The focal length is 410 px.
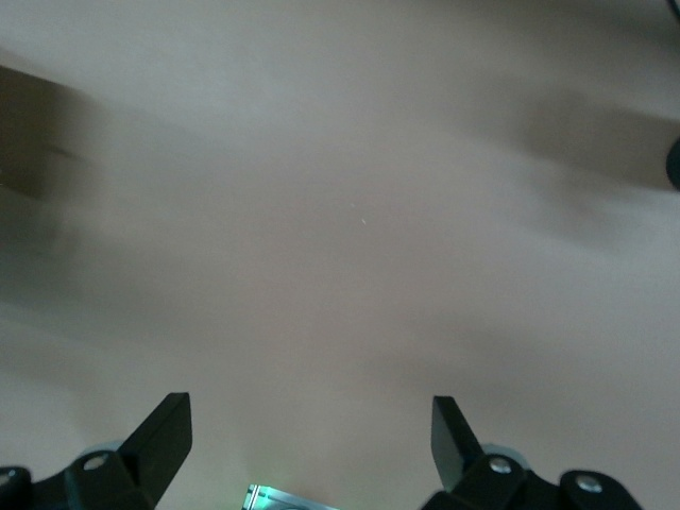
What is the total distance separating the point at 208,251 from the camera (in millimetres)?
641

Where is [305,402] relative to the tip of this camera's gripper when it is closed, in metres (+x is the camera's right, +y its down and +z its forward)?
(-0.051, 0.182, 0.518)

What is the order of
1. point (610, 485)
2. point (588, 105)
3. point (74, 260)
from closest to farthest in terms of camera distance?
point (610, 485), point (588, 105), point (74, 260)

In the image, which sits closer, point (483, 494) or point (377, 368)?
point (483, 494)

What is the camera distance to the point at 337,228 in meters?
0.625

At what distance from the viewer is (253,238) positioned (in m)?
0.634

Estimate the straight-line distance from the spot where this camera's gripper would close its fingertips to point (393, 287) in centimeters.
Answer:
48.2

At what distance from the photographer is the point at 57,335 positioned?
681 mm

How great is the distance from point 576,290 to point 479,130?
28.6cm

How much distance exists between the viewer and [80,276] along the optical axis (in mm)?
660

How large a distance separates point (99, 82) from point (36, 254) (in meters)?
0.292

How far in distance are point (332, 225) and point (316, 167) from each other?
9.0cm

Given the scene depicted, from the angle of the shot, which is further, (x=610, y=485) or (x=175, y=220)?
(x=175, y=220)

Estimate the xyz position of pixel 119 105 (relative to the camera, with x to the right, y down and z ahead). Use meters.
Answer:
(-0.332, -0.225, 0.606)

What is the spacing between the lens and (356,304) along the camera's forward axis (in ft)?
2.117

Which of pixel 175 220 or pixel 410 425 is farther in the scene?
pixel 410 425

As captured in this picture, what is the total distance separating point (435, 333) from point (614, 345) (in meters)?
0.281

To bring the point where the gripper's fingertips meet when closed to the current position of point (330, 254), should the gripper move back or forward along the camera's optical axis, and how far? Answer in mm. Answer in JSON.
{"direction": "forward", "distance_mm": 469}

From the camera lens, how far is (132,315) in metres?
0.667

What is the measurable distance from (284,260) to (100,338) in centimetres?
34.0

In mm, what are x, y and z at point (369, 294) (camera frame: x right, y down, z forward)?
(41, 59, 641)

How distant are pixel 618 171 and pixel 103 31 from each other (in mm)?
771

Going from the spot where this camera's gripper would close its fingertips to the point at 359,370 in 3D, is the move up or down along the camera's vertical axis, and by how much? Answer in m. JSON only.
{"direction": "down", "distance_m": 0.124}

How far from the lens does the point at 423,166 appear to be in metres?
0.601

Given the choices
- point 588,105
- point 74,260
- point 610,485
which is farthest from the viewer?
point 74,260

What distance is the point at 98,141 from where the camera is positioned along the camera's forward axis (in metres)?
0.618

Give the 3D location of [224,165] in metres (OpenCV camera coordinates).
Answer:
(-0.177, -0.137, 0.615)
